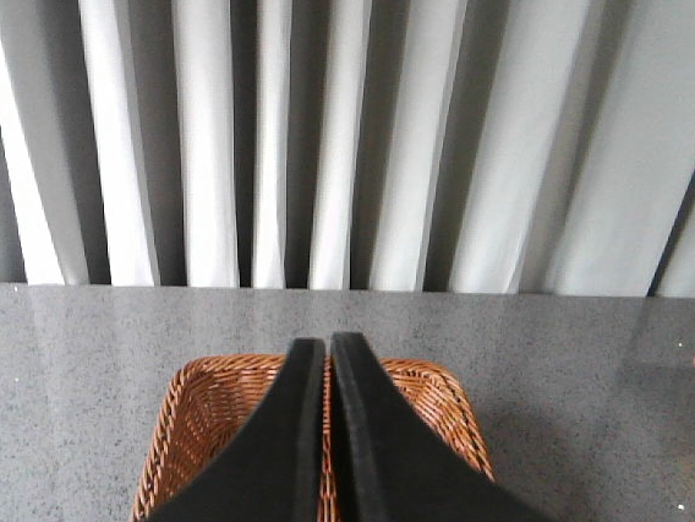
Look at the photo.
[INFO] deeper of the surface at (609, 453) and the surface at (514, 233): the surface at (514, 233)
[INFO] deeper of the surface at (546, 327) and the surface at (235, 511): the surface at (546, 327)
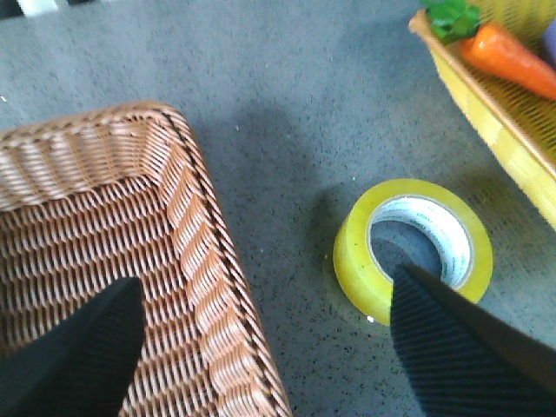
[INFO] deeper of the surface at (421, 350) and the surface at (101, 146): the surface at (101, 146)
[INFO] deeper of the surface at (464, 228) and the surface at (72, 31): the surface at (72, 31)
